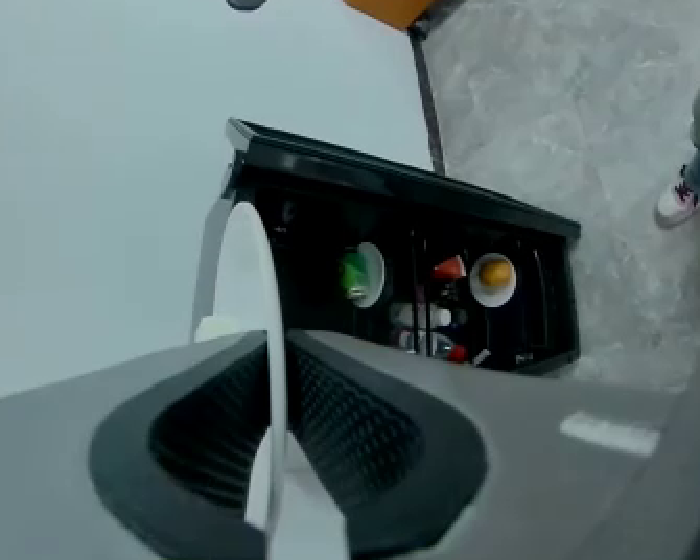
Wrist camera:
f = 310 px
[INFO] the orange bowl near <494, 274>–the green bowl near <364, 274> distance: 40cm.
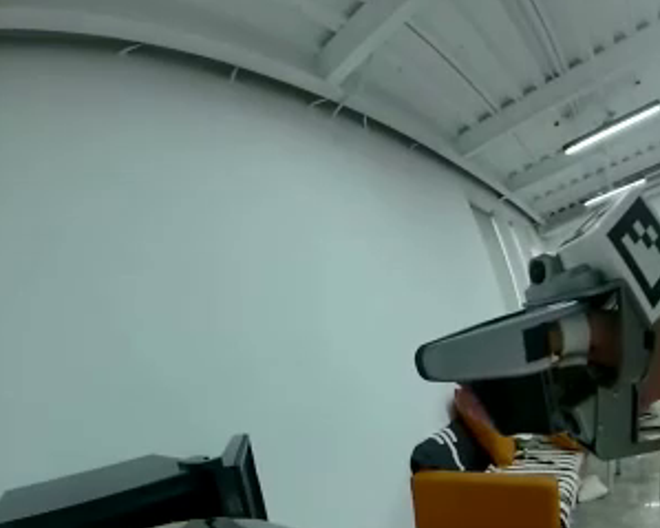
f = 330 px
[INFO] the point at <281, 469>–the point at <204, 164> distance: 118cm.
